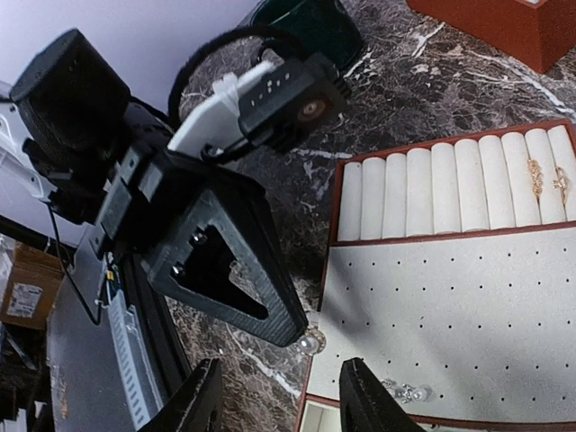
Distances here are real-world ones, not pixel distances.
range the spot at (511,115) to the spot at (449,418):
18 cm
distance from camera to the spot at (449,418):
10 cm
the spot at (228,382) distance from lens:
22 cm
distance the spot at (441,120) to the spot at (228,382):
25 cm
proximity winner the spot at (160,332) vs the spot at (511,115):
the spot at (511,115)
